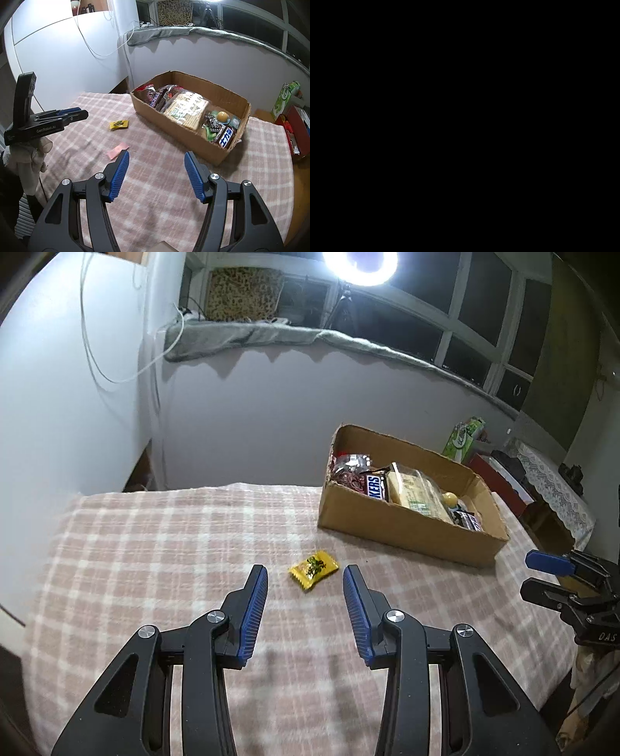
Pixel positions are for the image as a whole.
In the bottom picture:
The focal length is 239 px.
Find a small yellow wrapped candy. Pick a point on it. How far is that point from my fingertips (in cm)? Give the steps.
Where the fingertips would meet: pixel (305, 572), depth ≈ 13.1 cm
Small yellow wrapped candy: pixel (313, 570), depth ≈ 21.9 cm
Ahead = object depth - fingertip depth = 21.9 - 13.1 = 8.8 cm
Right of the fingertips ≈ 0.7 cm
Down from the fingertips ≈ 2.2 cm
Straight-line distance = sqrt(ahead^2 + right^2 + down^2) = sqrt(8.8^2 + 0.7^2 + 2.2^2) = 9.1 cm
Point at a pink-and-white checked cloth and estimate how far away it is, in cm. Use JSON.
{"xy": [155, 547], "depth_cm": 20.9}
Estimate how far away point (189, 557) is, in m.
0.212
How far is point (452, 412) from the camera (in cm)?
75.4
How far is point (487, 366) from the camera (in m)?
1.320
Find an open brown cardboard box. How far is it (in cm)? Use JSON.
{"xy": [403, 532], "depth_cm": 24.5}
